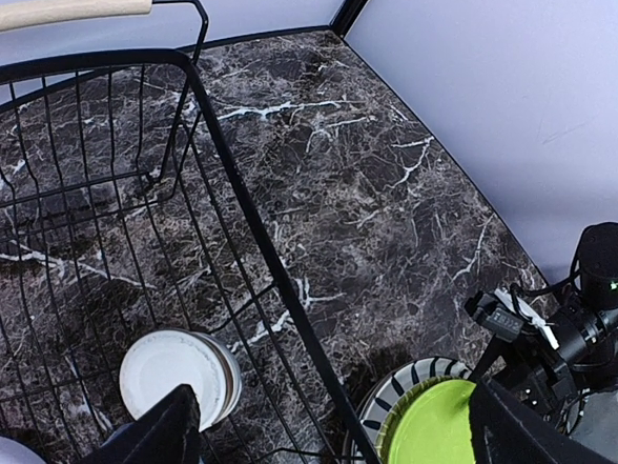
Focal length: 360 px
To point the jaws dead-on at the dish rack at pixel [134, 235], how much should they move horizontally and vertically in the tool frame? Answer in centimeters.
left by 19 centimeters; down by 6 centimeters
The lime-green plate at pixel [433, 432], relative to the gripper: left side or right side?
right
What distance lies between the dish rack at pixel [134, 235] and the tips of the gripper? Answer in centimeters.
about 29 centimeters
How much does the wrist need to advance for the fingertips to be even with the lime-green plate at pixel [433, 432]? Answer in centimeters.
about 13 centimeters
